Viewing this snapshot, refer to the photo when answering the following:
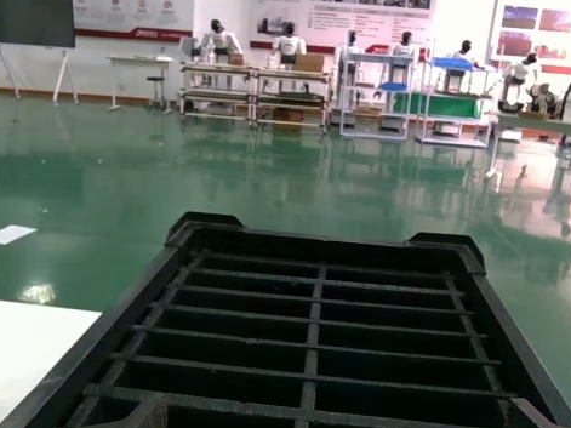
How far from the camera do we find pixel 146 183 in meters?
3.64

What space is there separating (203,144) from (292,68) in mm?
1592

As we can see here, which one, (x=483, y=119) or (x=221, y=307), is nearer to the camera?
(x=221, y=307)

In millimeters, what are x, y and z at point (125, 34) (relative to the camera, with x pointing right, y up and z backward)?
(-2112, 2375, -6309)

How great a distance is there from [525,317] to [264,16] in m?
5.20

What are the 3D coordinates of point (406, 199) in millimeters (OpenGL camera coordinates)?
(936, 113, -3627)

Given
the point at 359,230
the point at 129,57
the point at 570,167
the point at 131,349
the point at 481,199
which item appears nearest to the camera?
the point at 131,349

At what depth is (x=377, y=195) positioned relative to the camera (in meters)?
3.64

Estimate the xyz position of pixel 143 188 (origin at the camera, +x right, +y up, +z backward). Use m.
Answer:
(-1.043, 0.189, -3.552)

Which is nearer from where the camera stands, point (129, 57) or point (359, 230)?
point (359, 230)

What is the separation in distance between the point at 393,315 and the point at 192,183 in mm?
3371

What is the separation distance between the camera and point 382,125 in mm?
5819

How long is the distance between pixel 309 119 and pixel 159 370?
18.651 ft

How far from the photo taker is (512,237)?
305.5cm

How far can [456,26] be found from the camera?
5785 millimetres

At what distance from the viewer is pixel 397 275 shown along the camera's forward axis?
525mm

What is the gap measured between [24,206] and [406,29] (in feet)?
15.88

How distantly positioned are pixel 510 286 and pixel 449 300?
218.6 cm

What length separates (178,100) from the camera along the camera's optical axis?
6.34 m

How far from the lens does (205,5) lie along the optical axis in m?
6.14

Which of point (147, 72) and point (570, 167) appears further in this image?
point (147, 72)

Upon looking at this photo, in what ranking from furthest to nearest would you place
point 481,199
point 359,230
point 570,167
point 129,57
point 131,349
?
1. point 129,57
2. point 570,167
3. point 481,199
4. point 359,230
5. point 131,349

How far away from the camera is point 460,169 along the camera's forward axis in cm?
459.3
